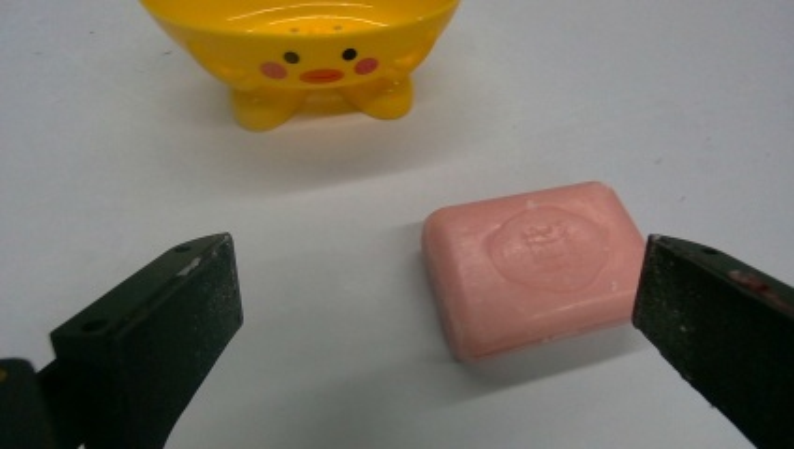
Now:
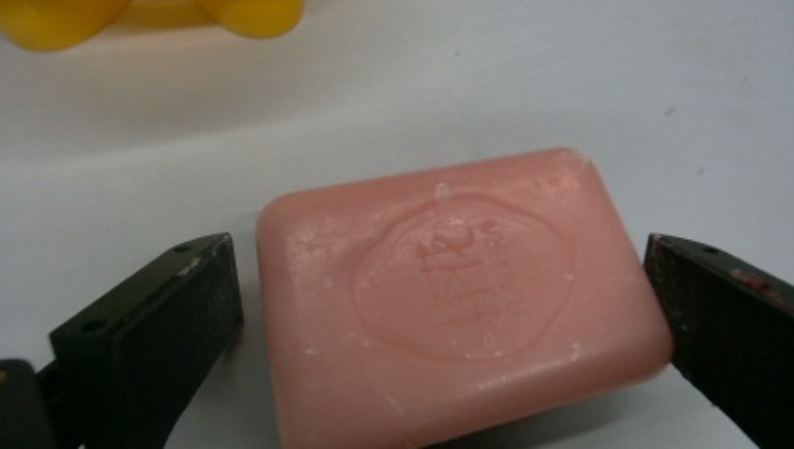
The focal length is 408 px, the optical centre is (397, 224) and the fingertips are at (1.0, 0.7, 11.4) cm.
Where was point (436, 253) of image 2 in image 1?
[532, 236]
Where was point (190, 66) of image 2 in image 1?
[347, 137]
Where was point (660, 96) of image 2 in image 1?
[651, 151]
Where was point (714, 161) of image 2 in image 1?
[691, 192]
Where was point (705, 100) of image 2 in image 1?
[682, 153]
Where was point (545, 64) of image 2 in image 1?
[573, 132]
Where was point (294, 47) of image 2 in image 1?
[410, 125]
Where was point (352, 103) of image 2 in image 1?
[452, 159]
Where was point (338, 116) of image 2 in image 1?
[444, 167]
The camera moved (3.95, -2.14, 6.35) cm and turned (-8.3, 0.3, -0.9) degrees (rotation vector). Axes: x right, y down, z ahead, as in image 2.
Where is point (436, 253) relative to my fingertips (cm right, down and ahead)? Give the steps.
In image 1: (532, 236)
Lens distortion: small
With the camera's turn undone = (532, 236) rotated by (8.3, -0.3, 0.9) degrees = (531, 179)
Disparity in x = 531 - 436 = 95 px
Pixels from centre = 531 - 397 = 134 px
Depth = (focal length * move right - pixels from centre * move ahead) / disparity = (408 * 3.95 - 134 * 6.35) / 95 = (1611.6 - 850.9) / 95 = 760.7 / 95 = 8.0 cm
Right of the camera = (x - centre x) * depth / focal length = (436 - 397) * 8.0 / 408 = 0.8 cm
Down from the camera = (y - centre y) * depth / focal length = (253 - 224) * 8.0 / 408 = 0.6 cm
Offset = (right, down, depth) - fingertips = (0.8, 0.6, 8.0) - (1.0, 0.7, 11.4) = (-0.2, -0.1, -3.4) cm
Between the fingers? maybe
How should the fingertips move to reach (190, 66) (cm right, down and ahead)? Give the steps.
In image 1: (347, 137)
Lens distortion: small
With the camera's turn undone = (347, 137) rotated by (8.3, -0.3, 0.9) degrees = (345, 72)
Disparity in x = 345 - 190 = 155 px
Pixels from centre = 345 - 397 = -52 px
Depth = (focal length * move right - pixels from centre * move ahead) / disparity = (408 * 3.95 - (-52) * 6.35) / 155 = (1611.6 - (-330.2)) / 155 = 1941.8 / 155 = 12.5 cm
Right of the camera = (x - centre x) * depth / focal length = (190 - 397) * 12.5 / 408 = -6.3 cm
Down from the camera = (y - centre y) * depth / focal length = (66 - 224) * 12.5 / 408 = -4.8 cm
Offset = (right, down, depth) - fingertips = (-6.3, -4.8, 12.5) - (1.0, 0.7, 11.4) = (-7.3, -5.5, 1.1) cm
Between the fingers? no
